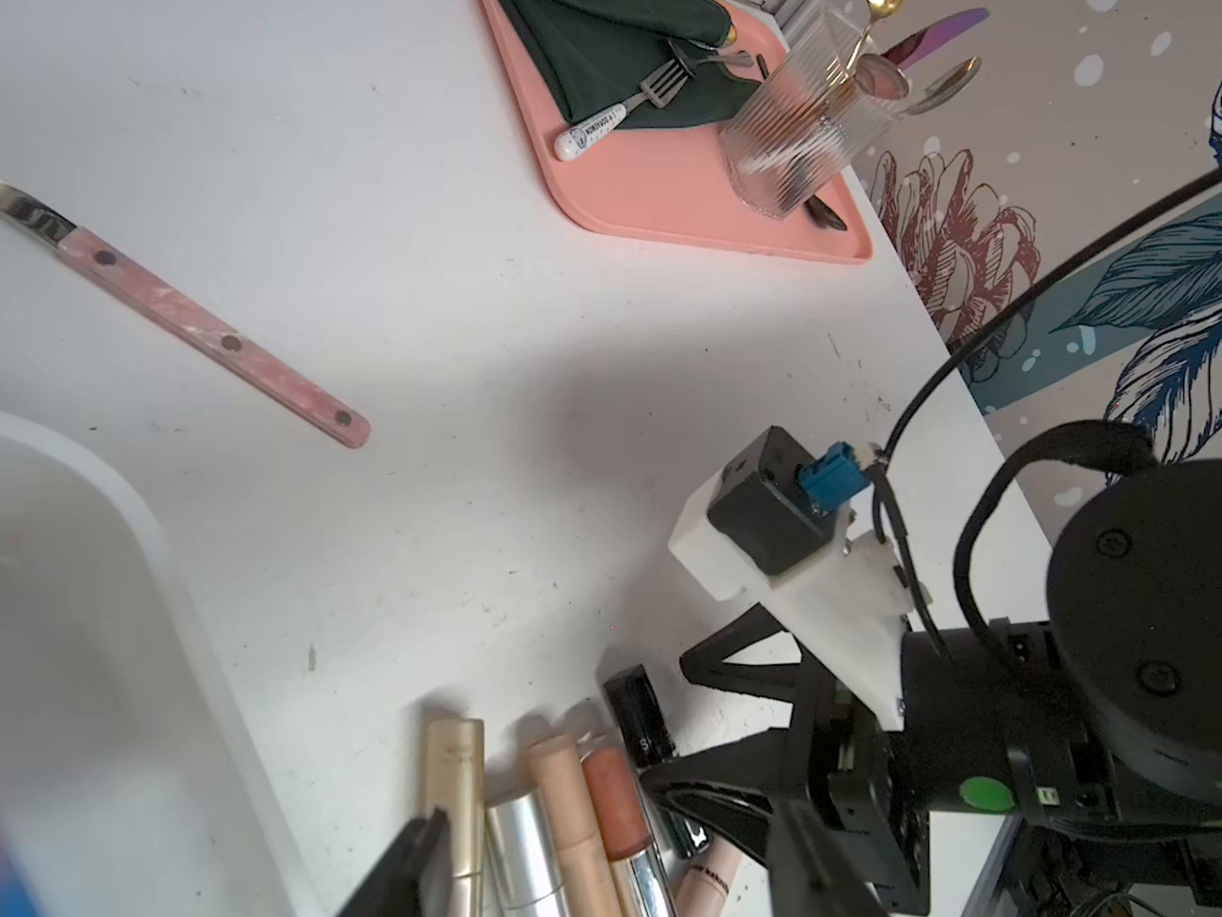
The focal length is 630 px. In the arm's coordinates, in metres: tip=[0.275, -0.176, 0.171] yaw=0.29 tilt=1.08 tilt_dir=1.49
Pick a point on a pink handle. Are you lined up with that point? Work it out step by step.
Pink handle: pixel (88, 251)
Spot straight below the gripper: (342, 842)
Gap right in the picture ≈ -0.121 m
Gap up in the picture ≈ 0.169 m
Picture right, in the arm's axes = (cos(yaw), sin(yaw)) = (cos(0.29), sin(0.29)) = (0.958, 0.286)
Picture up, in the arm's axes = (-sin(yaw), cos(yaw)) = (-0.286, 0.958)
Move = gap right * picture right + gap up * picture up = -0.121 * (0.958, 0.286) + 0.169 * (-0.286, 0.958) = (-0.164, 0.127) m
Goal = tip + move = (0.275, -0.176) + (-0.164, 0.127) = (0.111, -0.049) m
Distance to move = sqrt((-0.164)^2 + 0.127^2) = 0.207 m
Lined up (within 0.02 m)? 0.207 >= 0.02, so no
